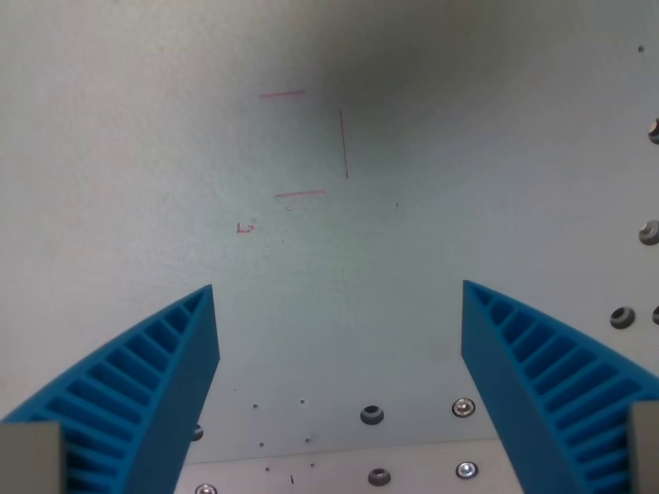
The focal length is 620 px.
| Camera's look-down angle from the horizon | 67° |
